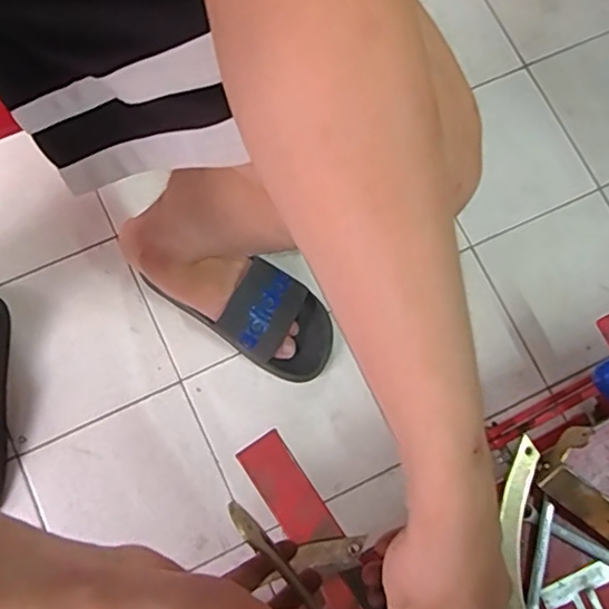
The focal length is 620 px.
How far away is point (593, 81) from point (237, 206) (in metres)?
0.656

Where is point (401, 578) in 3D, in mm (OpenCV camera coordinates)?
(44, 125, 276)

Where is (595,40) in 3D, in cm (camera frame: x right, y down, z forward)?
(40.4, -36.6, 86.0)

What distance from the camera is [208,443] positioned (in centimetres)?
70.8

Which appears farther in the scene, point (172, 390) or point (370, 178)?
point (172, 390)

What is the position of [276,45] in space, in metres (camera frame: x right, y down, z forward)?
(-0.010, -0.094, 0.227)

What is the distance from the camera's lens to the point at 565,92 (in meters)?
0.834

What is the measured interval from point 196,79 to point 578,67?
28.59 inches

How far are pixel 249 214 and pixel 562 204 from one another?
0.539 m

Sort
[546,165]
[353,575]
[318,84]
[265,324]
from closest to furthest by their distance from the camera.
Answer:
[318,84], [353,575], [265,324], [546,165]

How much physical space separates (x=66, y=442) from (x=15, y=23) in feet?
1.602

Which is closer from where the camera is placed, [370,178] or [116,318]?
[370,178]

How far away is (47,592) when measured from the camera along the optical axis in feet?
0.818

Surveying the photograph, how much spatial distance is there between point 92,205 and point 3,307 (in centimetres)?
16.1

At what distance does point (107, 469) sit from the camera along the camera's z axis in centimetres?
69.7

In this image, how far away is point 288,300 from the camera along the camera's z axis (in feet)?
2.376

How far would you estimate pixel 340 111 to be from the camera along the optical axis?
0.739ft

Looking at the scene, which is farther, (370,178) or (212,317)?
(212,317)

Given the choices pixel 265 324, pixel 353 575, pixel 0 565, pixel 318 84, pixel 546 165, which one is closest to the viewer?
pixel 318 84

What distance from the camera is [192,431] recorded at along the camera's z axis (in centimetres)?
71.2

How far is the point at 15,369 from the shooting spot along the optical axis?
0.727 m

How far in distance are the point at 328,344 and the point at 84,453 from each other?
30.6cm

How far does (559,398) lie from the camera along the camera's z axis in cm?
60.2
